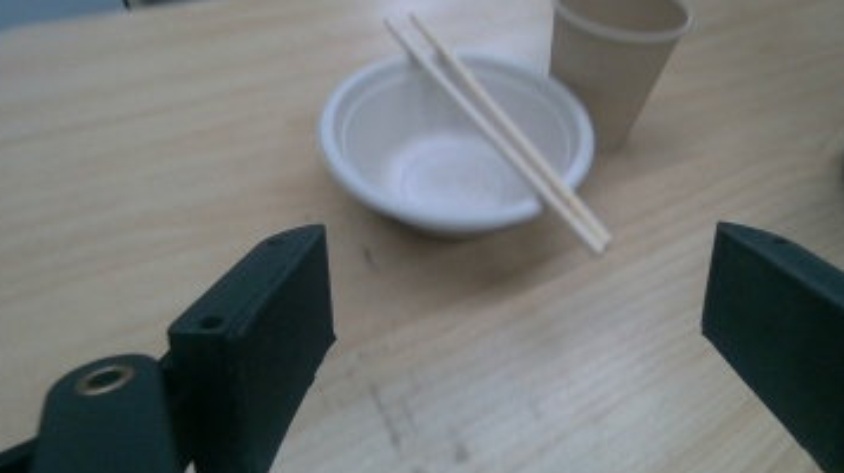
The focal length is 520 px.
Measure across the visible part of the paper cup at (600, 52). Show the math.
Physical span ≈ 6.1 cm
Edges: (553, 25), (654, 82)
Span in pixels = √((654 − 553)² + (82 − 25)²) = 116 px
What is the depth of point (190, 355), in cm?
6.4
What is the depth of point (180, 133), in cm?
30.2
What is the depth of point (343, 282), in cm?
24.3
